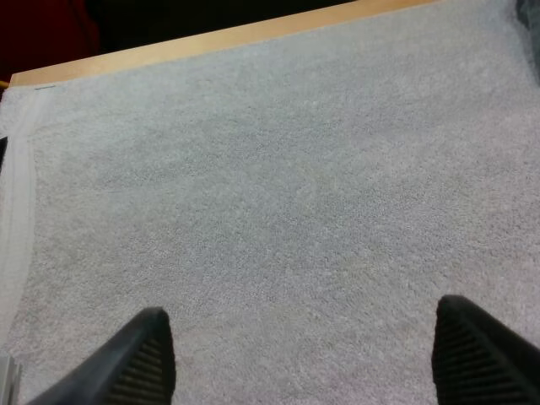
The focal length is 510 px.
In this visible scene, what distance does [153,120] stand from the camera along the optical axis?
0.569 meters

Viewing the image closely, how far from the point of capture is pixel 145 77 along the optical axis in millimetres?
633

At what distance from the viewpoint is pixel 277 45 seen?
2.124 ft

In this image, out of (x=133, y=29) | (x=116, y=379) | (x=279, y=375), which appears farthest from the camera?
(x=133, y=29)

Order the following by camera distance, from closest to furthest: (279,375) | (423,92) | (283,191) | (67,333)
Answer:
(279,375), (67,333), (283,191), (423,92)

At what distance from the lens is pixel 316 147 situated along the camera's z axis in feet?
1.650

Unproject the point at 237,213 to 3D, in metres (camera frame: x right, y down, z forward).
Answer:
(-0.039, 0.001, 0.455)

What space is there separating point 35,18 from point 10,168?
0.618 m

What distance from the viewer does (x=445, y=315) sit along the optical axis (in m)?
0.098

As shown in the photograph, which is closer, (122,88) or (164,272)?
(164,272)

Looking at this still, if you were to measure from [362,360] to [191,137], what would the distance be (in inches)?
11.92

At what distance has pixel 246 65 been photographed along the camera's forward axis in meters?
0.623

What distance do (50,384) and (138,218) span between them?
0.158m

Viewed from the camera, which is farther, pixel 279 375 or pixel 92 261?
pixel 92 261

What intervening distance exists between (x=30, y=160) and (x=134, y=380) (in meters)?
0.524

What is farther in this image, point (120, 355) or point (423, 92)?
point (423, 92)

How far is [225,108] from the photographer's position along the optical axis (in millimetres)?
568

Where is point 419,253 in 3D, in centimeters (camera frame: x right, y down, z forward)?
(10.7, 3.2, 39.9)

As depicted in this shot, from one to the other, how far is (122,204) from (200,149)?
0.316ft

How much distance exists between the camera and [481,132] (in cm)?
48.7

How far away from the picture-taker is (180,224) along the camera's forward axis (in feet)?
1.488

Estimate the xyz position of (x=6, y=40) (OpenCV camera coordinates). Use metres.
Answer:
(-0.564, -0.350, 1.057)

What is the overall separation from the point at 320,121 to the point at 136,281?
9.70 inches
